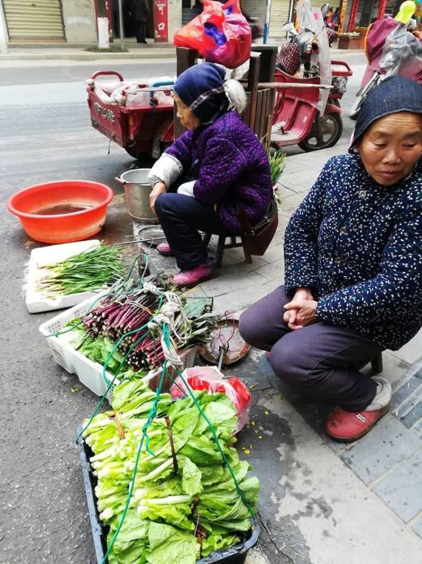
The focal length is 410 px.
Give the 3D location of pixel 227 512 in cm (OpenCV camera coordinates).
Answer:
(6, 77, 138)

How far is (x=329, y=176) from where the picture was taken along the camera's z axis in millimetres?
1860

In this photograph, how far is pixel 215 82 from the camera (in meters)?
2.59

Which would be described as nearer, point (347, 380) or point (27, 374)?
point (347, 380)

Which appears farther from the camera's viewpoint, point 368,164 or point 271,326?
point 271,326

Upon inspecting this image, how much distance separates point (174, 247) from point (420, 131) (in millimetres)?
1954

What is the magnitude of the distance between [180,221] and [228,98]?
88 centimetres

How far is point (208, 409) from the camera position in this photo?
159 centimetres

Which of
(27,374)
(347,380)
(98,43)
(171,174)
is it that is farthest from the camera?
(98,43)

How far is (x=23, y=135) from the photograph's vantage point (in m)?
6.76

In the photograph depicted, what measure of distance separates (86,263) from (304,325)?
175cm

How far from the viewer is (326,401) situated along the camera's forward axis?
2.13 meters

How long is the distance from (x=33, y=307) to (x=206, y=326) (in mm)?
1325

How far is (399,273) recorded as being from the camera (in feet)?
5.32

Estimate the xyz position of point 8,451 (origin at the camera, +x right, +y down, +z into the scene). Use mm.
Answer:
(-957, 798, 1954)

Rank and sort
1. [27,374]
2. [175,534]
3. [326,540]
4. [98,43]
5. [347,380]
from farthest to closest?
[98,43], [27,374], [347,380], [326,540], [175,534]

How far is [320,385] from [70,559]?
1215 millimetres

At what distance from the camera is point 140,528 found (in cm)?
133

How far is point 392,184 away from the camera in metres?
1.64

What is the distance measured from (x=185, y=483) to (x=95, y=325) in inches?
43.2

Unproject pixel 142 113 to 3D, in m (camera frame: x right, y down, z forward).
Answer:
(-0.75, -1.84, 4.51)

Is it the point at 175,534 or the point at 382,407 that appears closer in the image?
the point at 175,534

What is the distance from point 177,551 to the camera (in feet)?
4.20
